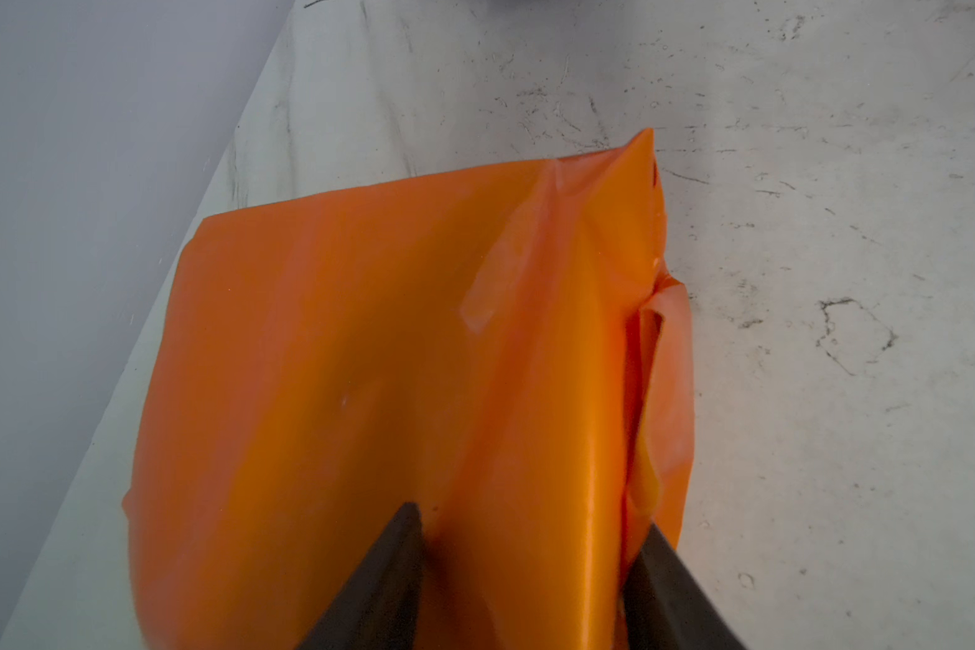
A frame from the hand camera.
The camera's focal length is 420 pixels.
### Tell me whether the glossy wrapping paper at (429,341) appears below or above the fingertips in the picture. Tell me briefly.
In the picture, the glossy wrapping paper at (429,341) is above the fingertips.

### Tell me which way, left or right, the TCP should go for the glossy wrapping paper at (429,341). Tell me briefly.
Left for the glossy wrapping paper at (429,341).

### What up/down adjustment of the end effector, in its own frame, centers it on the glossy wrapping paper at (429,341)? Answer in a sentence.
Move the gripper 2.7cm up.

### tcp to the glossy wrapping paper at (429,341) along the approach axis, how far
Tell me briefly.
Estimated 3.2cm.

